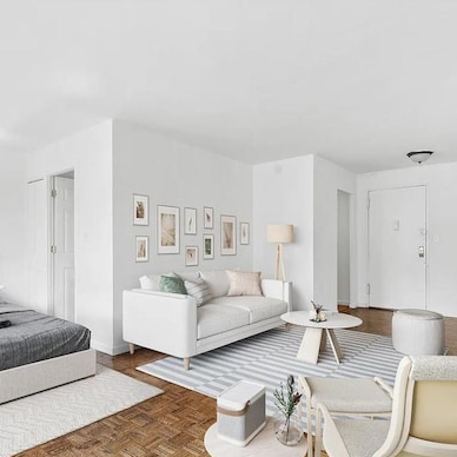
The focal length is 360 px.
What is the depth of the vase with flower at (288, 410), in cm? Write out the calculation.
Opposite edges: (287, 376), (292, 446)
Real size ≈ 29.9 cm
Apparent size = √((292 - 287)² + (446 - 376)²) = 70 px
Depth = focal length · real size / apparent size = 360 · 29.9 / 70 = 153.8 cm
